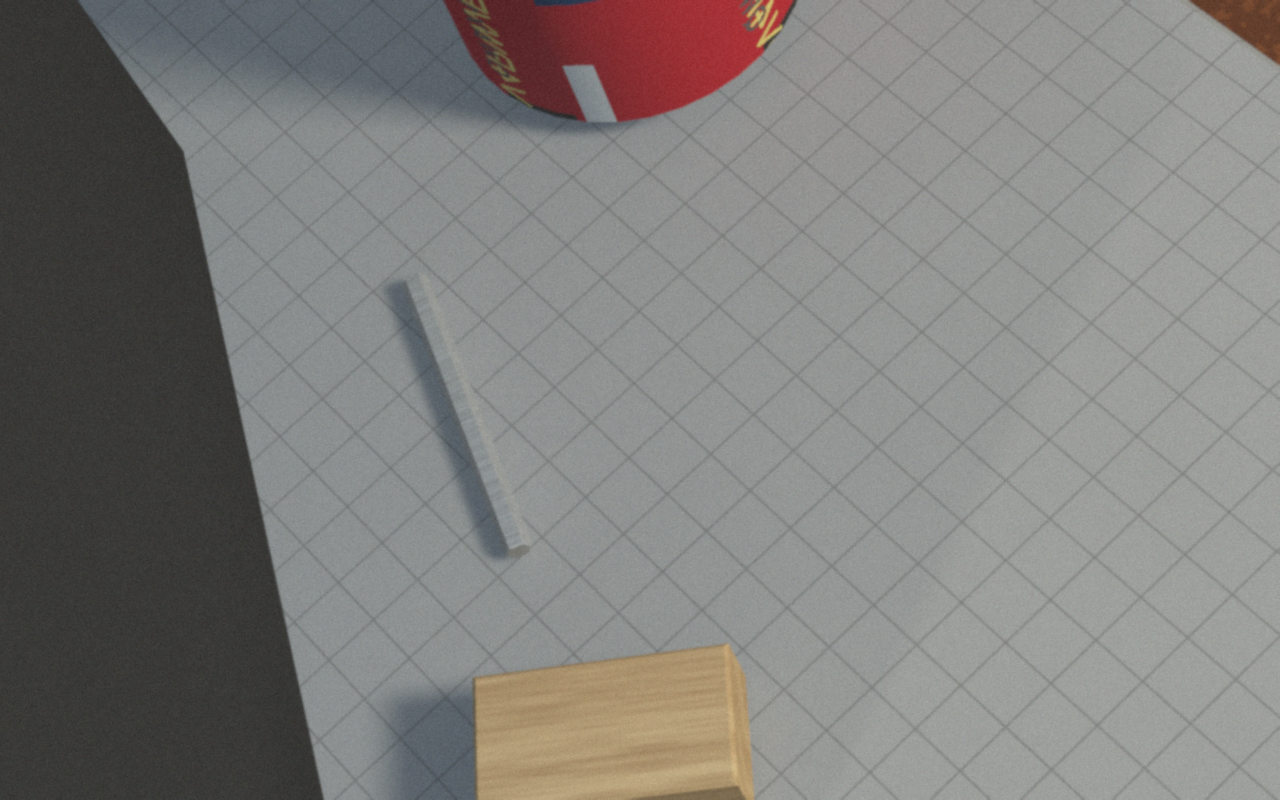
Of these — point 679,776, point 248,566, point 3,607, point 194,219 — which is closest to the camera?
point 3,607

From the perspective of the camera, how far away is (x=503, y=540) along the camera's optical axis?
0.476 metres

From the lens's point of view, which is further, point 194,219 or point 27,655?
point 194,219

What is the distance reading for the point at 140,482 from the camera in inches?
16.53

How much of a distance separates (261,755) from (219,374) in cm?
9.1

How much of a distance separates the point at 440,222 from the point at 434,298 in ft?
0.061

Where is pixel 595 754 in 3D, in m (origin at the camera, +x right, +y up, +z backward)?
(-0.007, -0.058, -0.441)

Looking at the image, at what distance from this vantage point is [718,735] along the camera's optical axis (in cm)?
43.7

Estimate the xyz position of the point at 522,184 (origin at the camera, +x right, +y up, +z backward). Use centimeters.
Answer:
(-2.2, 4.1, -51.4)

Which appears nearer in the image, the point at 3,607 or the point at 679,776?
the point at 3,607

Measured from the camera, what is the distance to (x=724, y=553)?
47.0 centimetres

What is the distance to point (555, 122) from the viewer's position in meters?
0.519

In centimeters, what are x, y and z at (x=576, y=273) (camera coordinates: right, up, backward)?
(-1.2, 2.3, -50.3)

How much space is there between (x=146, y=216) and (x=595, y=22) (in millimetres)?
88

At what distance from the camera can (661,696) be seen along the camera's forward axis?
44.3 centimetres

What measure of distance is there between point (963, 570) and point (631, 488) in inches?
2.43

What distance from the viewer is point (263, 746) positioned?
17.24 inches

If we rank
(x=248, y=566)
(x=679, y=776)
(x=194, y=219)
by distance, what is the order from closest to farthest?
1. (x=679, y=776)
2. (x=248, y=566)
3. (x=194, y=219)

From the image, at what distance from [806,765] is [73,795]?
0.149 meters

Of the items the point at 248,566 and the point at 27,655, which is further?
the point at 248,566

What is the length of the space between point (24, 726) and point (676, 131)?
0.219m

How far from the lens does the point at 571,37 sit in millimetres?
484

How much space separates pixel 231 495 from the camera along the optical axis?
47.6 cm
